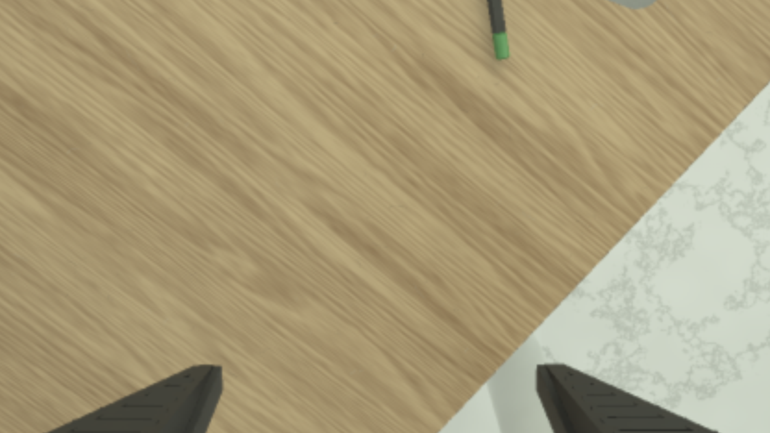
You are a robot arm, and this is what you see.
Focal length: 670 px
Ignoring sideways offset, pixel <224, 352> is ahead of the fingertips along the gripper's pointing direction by 10 in.
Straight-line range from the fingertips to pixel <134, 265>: 12 in.
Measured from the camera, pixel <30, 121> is 15 in away.
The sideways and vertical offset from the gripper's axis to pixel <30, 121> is 8 in to the left and 0 in up.
